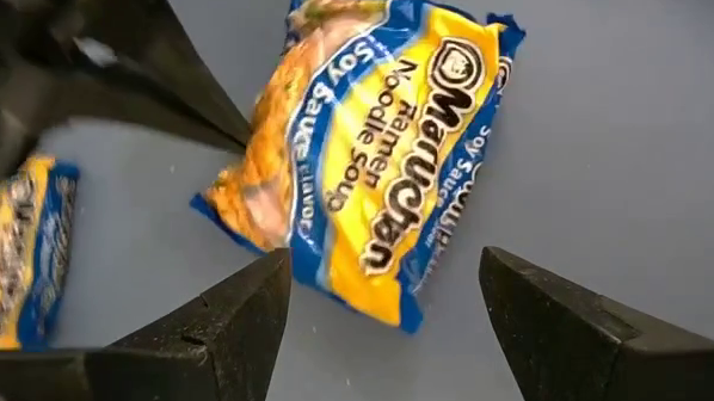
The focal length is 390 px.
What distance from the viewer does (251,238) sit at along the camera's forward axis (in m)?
0.16

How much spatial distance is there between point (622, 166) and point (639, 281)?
0.136ft

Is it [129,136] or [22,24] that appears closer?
[22,24]

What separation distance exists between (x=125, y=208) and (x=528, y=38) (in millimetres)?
236

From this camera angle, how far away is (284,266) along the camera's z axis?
9.6 centimetres

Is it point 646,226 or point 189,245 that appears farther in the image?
point 189,245

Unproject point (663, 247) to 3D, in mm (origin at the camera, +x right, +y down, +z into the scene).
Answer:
(106, 16, 133)

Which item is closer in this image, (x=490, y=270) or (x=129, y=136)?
(x=490, y=270)

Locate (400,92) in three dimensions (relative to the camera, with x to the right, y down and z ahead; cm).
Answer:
(1.6, -4.0, 14.5)

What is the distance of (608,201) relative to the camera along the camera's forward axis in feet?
0.47

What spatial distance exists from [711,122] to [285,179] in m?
0.15

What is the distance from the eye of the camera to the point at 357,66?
0.497ft

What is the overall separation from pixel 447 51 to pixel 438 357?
0.386 feet

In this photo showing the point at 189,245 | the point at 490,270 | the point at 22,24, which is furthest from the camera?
the point at 189,245

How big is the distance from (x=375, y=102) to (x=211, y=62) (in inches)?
5.22

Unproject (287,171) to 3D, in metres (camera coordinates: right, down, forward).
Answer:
(-0.028, -0.012, 0.156)

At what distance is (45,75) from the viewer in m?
0.13

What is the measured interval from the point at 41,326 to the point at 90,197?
0.268ft

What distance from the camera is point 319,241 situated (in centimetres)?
14.7

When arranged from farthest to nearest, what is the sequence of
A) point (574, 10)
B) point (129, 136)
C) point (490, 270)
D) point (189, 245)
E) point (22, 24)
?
1. point (129, 136)
2. point (189, 245)
3. point (574, 10)
4. point (22, 24)
5. point (490, 270)

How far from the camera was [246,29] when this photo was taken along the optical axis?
225 millimetres

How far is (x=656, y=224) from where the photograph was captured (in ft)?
0.44

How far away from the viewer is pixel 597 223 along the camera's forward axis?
14.2 cm
